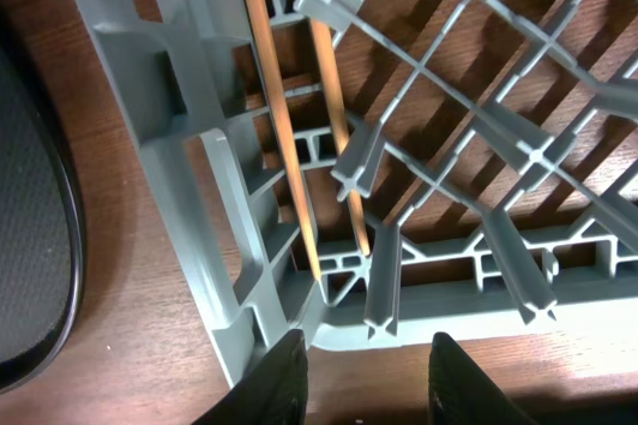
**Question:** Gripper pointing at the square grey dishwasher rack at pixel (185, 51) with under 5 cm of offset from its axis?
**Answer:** no

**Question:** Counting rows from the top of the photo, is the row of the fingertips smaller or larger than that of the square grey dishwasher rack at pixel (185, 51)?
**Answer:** larger

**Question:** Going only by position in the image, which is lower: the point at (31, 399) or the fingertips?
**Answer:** the point at (31, 399)

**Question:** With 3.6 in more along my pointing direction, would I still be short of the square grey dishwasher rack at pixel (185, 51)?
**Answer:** no

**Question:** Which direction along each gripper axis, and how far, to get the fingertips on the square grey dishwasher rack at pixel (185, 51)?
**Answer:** left by 5.8 cm, then up by 6.5 cm, then forward by 6.4 cm

